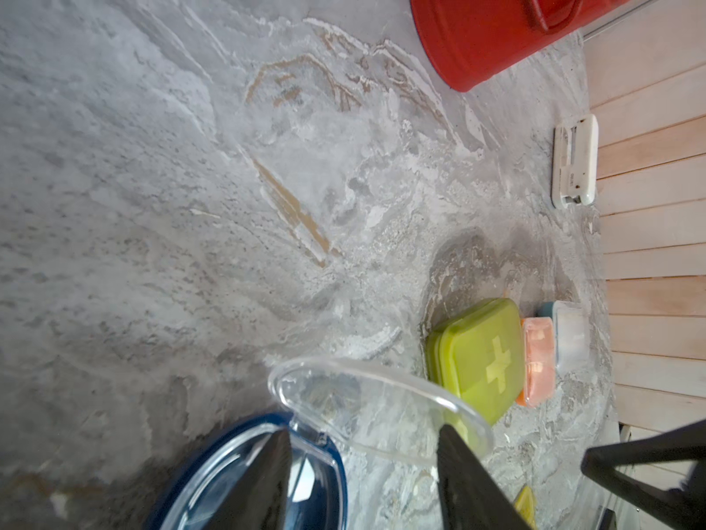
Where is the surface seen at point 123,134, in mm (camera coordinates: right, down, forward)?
(-73, -39, 98)

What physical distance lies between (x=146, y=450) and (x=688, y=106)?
77.5 cm

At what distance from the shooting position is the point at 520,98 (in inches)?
12.08

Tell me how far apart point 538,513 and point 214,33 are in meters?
0.419

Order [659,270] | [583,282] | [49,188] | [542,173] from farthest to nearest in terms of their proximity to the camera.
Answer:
[659,270]
[583,282]
[542,173]
[49,188]

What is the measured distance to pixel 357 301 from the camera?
0.153m

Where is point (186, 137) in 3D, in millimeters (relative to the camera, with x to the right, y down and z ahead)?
(-60, -43, 109)

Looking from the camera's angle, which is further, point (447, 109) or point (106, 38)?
point (447, 109)

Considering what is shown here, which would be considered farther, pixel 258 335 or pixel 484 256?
pixel 484 256

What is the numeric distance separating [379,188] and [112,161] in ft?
0.380

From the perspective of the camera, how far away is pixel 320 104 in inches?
5.77

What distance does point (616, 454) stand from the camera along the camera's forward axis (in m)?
0.153

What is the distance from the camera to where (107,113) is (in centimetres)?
9.6

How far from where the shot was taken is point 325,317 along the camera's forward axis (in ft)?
0.461

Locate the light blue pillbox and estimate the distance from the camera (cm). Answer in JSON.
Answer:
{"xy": [568, 335], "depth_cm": 29.4}

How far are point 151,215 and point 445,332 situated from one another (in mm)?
157

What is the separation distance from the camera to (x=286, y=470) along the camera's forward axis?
88 mm

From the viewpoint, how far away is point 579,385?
0.377 m
